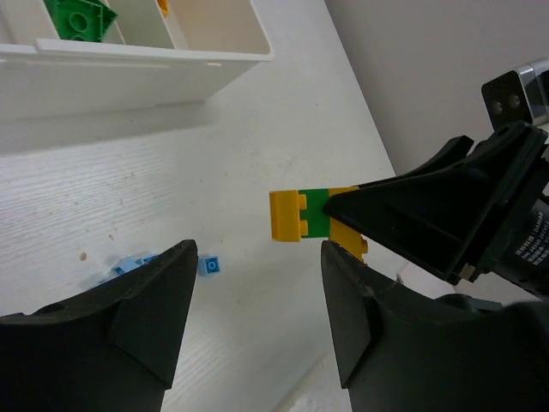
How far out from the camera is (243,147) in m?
0.385

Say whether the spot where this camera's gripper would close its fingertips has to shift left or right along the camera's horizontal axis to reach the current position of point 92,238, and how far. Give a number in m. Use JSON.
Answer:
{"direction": "left", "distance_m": 0.132}

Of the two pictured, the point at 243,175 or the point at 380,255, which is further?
the point at 380,255

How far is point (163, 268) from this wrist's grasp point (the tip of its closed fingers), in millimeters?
52

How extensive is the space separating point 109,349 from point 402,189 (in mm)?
179

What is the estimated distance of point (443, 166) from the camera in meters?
0.243

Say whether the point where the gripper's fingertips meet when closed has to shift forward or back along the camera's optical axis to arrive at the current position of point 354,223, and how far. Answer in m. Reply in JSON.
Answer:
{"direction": "forward", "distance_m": 0.058}

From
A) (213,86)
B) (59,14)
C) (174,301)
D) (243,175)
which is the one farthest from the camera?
(243,175)

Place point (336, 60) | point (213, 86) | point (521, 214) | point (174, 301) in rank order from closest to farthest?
point (174, 301) → point (521, 214) → point (213, 86) → point (336, 60)

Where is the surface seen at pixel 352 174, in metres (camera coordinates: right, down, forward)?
(0.122, -0.058, 0.540)

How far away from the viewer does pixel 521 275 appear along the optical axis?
0.216 metres

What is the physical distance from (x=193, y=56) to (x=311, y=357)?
31.7cm

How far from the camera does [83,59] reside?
19.1 centimetres

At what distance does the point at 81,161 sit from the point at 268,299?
0.213 metres

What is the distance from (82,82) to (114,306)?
19.9cm

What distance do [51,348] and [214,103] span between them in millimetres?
352

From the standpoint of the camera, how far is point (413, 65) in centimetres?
62.3

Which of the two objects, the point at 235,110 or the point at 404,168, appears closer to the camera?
the point at 235,110

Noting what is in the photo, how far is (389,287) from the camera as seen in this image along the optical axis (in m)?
0.090

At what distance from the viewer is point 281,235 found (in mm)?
211

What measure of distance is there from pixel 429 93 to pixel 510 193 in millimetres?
504

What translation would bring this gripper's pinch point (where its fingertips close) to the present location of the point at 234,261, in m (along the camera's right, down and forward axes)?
(-0.036, 0.034, 0.184)

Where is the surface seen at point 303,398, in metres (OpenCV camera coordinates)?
(0.028, 0.192, 0.341)

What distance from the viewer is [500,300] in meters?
0.648

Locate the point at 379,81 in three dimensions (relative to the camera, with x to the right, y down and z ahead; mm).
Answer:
(207, -258, 670)

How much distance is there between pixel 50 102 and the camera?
0.228 m

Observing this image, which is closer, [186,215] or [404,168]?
[186,215]
